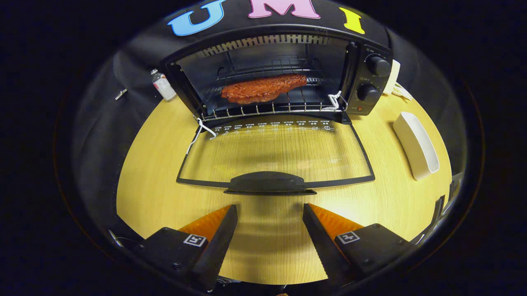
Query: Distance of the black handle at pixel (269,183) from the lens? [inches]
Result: Roughly 7.1 inches from the viewpoint.
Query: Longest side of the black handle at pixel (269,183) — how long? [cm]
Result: Roughly 10.9 centimeters at its longest.
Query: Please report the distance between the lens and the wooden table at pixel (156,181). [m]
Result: It's roughly 0.239 meters from the lens.
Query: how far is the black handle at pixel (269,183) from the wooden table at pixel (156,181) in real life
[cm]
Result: Best guess: 28.2 centimeters.
